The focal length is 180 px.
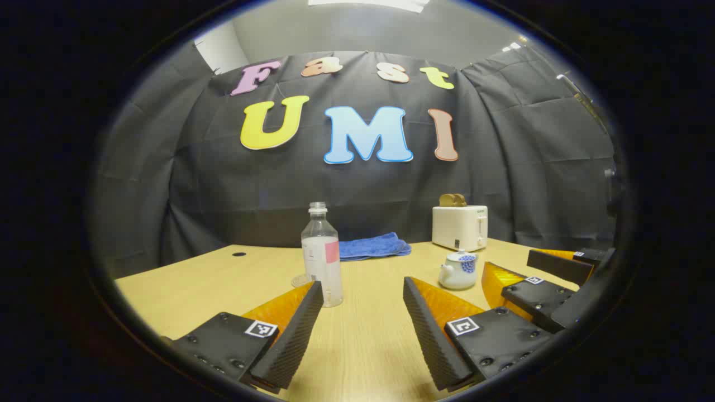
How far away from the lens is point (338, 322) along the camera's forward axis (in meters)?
0.228

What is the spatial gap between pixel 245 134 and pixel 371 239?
32.73 inches

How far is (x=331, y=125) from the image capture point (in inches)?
28.13

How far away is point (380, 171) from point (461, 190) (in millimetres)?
414

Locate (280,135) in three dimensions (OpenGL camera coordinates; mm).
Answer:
(-354, 348, -703)

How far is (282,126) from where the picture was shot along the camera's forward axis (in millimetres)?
706

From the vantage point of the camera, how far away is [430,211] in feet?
2.433

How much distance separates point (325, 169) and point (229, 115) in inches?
28.58

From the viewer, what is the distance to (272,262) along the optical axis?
0.536m

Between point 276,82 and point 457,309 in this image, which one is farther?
point 276,82

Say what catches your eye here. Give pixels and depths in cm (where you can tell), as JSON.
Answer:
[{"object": "wooden table", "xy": [184, 285]}, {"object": "folded blue towel", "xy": [372, 245], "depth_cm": 62.4}, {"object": "white toaster", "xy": [460, 226], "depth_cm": 53.8}, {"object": "white teapot", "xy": [458, 271], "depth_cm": 29.1}, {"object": "clear plastic water bottle", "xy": [322, 254]}]

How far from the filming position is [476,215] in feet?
1.617

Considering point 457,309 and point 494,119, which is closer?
point 457,309

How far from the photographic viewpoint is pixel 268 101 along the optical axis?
0.709 meters

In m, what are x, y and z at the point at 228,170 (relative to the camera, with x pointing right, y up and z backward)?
(-0.633, 0.181, -0.689)

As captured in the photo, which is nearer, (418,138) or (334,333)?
(334,333)

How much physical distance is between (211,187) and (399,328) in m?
0.995

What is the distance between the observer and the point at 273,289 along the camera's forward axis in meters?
0.341
